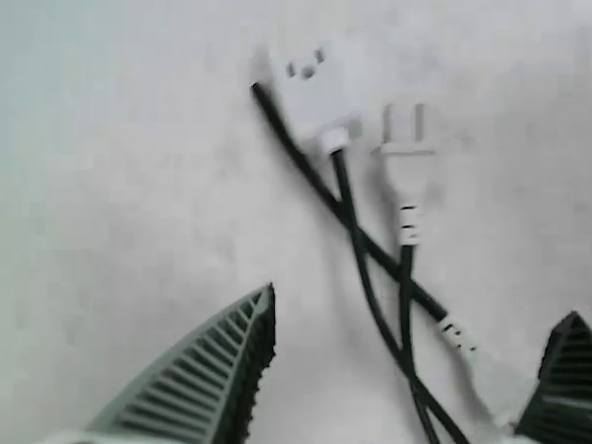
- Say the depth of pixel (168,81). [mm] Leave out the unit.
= 182
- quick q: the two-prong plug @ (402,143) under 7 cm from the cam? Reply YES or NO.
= NO.
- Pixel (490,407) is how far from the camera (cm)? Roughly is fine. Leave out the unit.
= 14
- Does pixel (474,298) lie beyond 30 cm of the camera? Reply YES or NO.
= NO.
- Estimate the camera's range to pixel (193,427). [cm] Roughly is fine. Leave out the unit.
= 8
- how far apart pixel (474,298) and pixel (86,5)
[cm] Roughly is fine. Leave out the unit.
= 20
